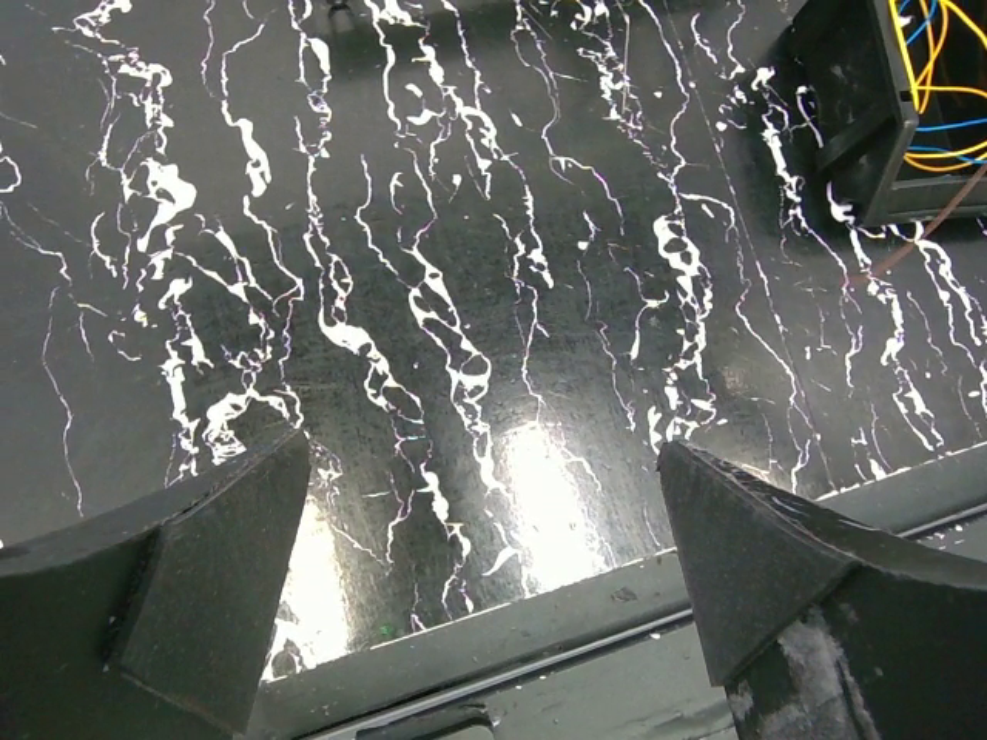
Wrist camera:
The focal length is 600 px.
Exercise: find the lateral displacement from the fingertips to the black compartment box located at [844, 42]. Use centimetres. 22.3 centimetres to the right
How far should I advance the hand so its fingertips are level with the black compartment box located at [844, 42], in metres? approx. 0.330 metres
